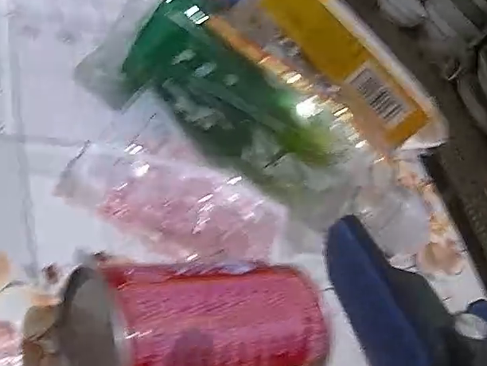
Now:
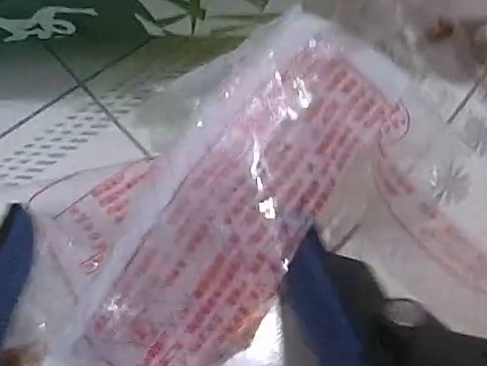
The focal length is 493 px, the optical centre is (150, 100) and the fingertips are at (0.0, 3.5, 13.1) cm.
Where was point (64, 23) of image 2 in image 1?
[207, 122]
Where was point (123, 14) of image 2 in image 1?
[238, 139]
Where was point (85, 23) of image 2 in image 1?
[216, 129]
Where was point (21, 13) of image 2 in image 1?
[193, 102]
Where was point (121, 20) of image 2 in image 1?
[234, 140]
